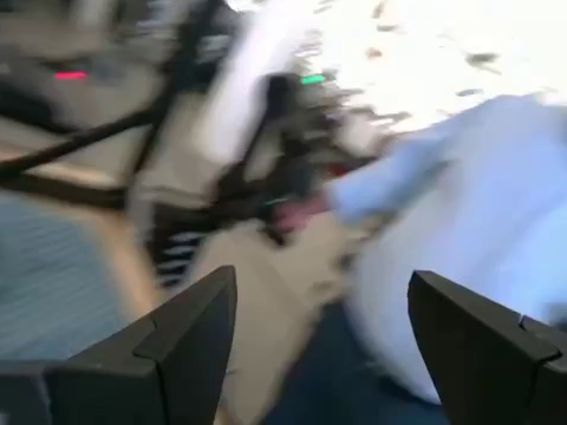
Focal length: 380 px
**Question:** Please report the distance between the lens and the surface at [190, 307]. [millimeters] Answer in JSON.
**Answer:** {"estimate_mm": 78}

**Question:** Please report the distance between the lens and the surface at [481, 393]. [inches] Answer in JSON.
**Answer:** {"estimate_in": 2.8}

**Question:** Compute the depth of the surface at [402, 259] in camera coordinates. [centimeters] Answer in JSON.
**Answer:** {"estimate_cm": 57.0}

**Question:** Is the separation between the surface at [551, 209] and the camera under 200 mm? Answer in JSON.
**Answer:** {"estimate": false}

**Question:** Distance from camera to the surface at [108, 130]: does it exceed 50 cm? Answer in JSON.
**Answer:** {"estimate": true}

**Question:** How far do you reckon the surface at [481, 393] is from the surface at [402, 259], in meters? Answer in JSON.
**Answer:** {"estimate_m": 0.520}

